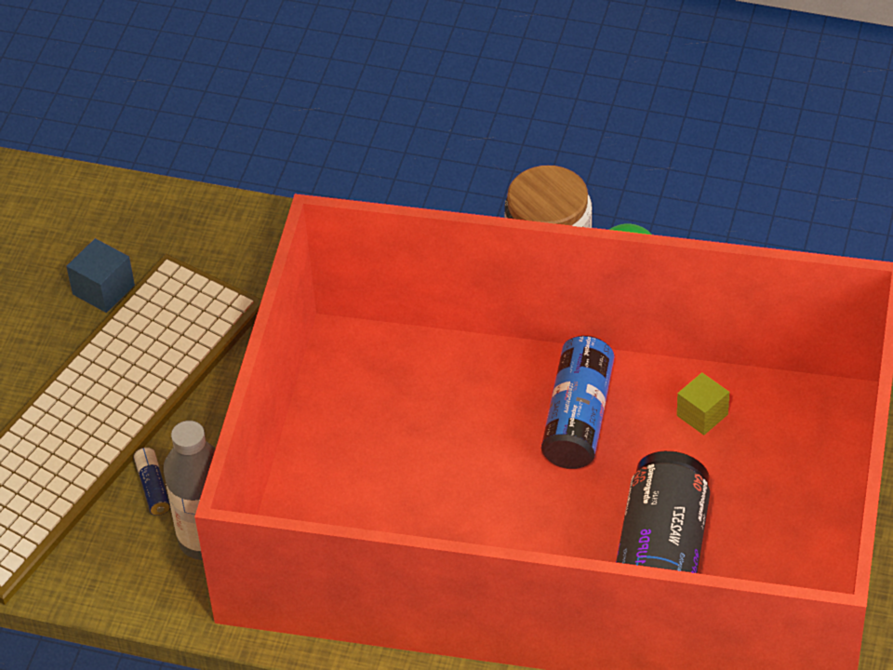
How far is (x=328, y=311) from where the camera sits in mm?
2809

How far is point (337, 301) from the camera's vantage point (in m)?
2.795

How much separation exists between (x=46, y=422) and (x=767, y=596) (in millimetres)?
775

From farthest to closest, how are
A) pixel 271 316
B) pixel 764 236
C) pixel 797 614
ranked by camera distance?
pixel 764 236 → pixel 271 316 → pixel 797 614

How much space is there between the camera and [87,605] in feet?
8.517

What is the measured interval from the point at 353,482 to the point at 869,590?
0.510 meters

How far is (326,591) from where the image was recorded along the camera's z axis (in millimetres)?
2498

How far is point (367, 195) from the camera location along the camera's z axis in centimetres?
421.9

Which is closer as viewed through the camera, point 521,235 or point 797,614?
point 797,614

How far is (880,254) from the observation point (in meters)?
4.098

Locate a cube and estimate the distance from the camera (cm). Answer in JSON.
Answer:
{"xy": [100, 275], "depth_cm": 280.3}

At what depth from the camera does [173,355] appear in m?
2.768

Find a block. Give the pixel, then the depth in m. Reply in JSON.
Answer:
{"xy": [702, 404], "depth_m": 2.672}

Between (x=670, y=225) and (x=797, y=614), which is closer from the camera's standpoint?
(x=797, y=614)

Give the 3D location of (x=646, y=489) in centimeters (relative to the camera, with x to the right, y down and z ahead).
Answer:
(18.8, 14.5, 256.5)

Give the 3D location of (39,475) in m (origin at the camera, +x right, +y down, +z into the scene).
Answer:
(-0.400, 0.138, 2.677)

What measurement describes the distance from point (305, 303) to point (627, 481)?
0.376m

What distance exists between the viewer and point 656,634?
2.448 meters

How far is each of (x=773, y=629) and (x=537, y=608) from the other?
21.3 centimetres
